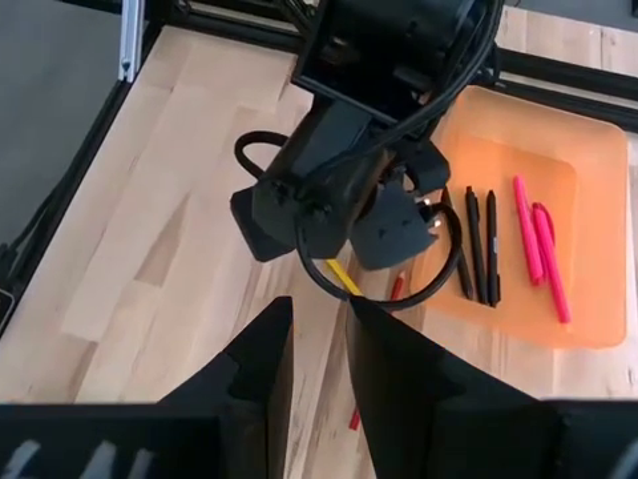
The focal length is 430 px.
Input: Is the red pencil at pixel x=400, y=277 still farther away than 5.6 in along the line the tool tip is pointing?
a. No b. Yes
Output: b
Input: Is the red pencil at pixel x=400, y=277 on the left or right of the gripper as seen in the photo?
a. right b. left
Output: a
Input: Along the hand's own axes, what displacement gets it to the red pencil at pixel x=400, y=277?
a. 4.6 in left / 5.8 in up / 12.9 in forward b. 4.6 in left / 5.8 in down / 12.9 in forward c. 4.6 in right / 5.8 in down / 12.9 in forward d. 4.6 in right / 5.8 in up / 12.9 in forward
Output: c
